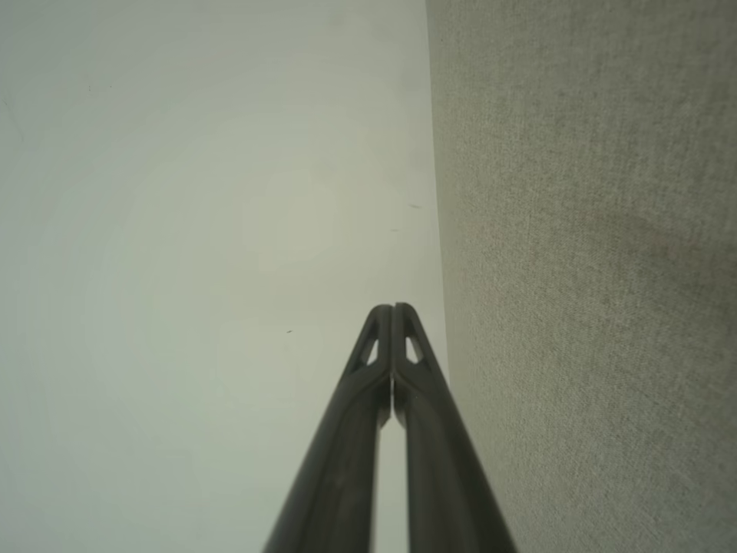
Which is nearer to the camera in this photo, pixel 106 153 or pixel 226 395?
pixel 106 153

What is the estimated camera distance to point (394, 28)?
17.44 inches

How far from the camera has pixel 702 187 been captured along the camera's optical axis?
0.095 meters

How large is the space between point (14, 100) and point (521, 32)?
1.814ft

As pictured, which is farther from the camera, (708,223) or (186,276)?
(186,276)

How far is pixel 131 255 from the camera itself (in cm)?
54.6

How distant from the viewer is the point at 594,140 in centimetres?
13.3

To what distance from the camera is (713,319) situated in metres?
0.098

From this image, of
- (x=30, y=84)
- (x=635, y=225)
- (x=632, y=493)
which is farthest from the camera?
(x=30, y=84)

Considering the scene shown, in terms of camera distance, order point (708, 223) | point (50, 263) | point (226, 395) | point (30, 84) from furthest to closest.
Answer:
point (226, 395)
point (50, 263)
point (30, 84)
point (708, 223)

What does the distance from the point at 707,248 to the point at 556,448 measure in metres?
0.150

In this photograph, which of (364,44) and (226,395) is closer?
(364,44)

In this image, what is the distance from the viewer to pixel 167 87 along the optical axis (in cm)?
46.0

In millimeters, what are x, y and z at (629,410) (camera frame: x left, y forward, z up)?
(-102, 138, -53)

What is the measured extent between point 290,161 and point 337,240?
0.127 metres

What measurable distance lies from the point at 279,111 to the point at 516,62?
366 millimetres

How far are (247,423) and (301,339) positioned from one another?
7.86 inches

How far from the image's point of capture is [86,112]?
0.457 m

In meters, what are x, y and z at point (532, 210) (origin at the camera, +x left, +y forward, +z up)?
(-0.084, 0.187, 0.034)

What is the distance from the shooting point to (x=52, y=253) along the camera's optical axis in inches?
20.59

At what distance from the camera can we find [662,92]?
0.332 ft

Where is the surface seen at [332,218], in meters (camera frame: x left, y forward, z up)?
(0.052, 0.550, 0.083)

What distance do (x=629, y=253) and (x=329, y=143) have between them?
0.436 m
